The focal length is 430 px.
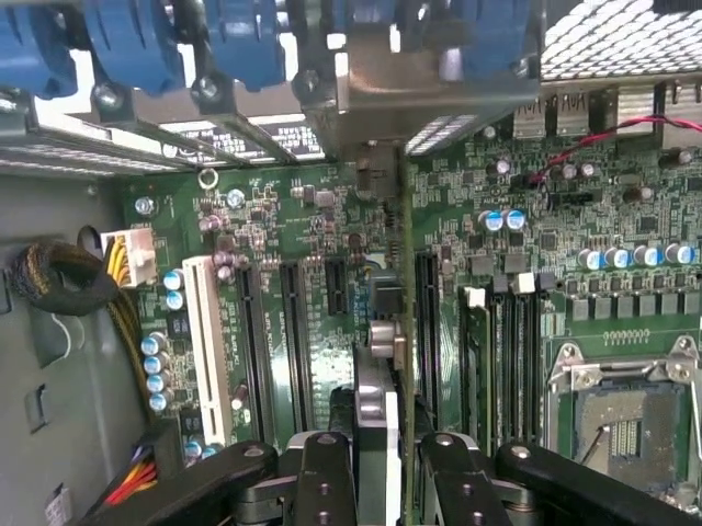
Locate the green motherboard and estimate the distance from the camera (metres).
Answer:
[319,285], 0.200 metres

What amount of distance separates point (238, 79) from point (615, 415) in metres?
0.23

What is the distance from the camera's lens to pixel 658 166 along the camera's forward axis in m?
0.19

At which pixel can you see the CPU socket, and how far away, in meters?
(626, 427), 0.210 meters

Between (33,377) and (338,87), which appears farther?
(33,377)

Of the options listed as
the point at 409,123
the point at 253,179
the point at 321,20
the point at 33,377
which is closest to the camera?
the point at 321,20

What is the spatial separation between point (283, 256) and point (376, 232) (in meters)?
0.04

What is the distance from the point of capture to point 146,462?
0.19m

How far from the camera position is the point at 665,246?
0.20m

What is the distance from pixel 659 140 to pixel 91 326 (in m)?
0.24

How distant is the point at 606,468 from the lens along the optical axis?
0.695 feet

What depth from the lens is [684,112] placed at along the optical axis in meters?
0.16

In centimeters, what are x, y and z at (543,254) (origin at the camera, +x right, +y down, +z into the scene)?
(8.9, -0.6, 19.8)

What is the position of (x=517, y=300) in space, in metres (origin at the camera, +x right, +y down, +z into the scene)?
(0.075, 0.015, 0.194)

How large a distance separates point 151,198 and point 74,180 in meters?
0.03

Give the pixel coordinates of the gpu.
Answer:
(377, 412)

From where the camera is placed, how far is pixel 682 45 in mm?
122

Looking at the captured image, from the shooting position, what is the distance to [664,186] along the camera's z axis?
19.4 cm

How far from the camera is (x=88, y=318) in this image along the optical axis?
0.18 metres

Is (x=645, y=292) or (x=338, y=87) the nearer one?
(x=338, y=87)
